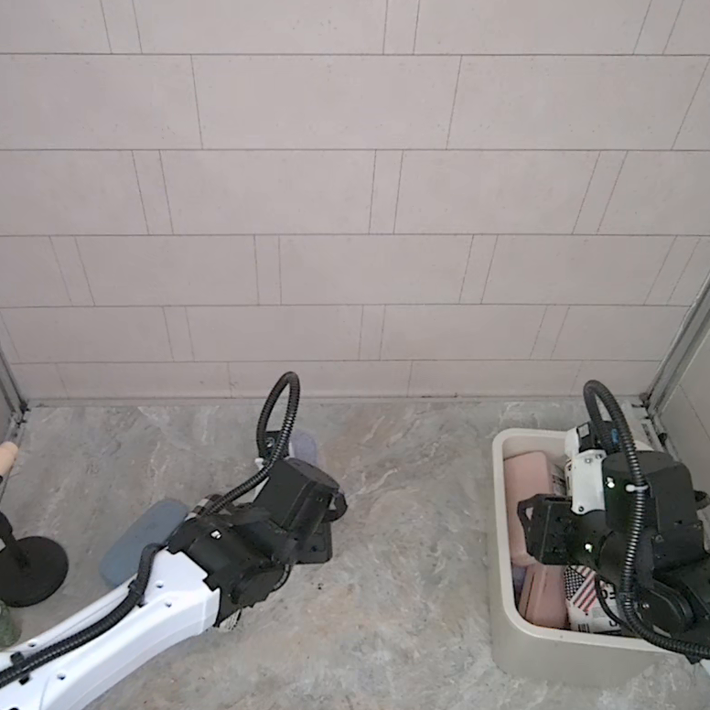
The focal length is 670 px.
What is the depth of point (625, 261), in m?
1.055
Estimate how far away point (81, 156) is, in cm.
92.4
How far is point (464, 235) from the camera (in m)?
1.024
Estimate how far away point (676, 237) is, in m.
1.020
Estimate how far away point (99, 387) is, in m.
1.235
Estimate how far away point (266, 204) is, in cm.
97.7
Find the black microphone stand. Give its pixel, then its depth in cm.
(26, 572), 97.0 cm
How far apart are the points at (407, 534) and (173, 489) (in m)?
0.384
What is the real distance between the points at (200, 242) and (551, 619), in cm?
73.6
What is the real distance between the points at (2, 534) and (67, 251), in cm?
43.9
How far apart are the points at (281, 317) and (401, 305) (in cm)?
20.1
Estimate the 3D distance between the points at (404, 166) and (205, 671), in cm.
74.4
